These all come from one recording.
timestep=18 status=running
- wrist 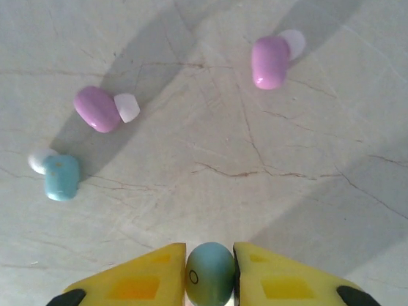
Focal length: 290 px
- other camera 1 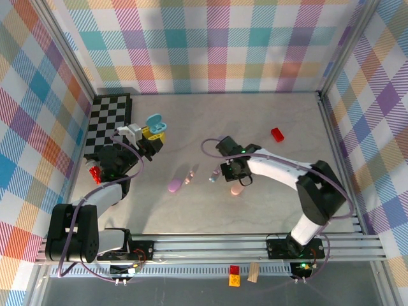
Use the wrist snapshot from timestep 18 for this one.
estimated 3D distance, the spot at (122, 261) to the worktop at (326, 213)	10.4 cm
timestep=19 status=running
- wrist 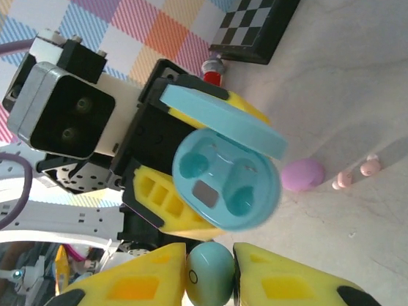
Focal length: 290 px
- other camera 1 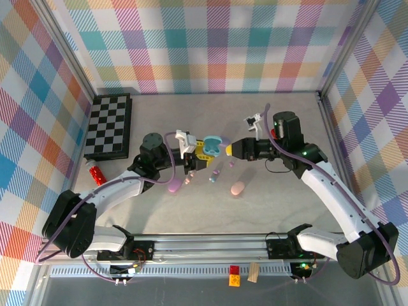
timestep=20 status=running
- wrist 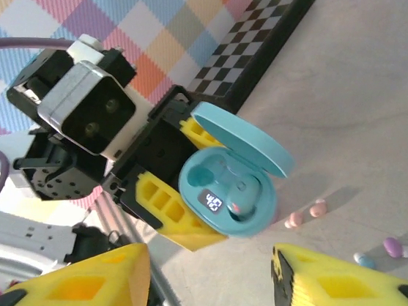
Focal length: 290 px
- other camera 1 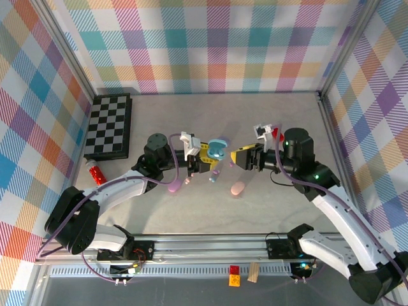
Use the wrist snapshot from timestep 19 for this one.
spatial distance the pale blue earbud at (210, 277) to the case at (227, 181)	5.5 cm
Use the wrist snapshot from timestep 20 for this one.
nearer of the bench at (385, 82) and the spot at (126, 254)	the spot at (126, 254)
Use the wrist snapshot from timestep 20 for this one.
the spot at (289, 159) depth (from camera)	12.8 cm
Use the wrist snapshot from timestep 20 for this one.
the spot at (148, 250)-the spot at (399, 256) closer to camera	the spot at (399, 256)
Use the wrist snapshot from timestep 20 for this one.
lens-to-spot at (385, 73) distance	44.8 cm
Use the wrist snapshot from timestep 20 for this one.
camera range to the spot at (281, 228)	41.9 cm
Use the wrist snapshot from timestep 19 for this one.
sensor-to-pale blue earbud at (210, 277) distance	8.1 cm
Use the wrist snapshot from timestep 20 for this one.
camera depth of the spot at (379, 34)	49.8 cm
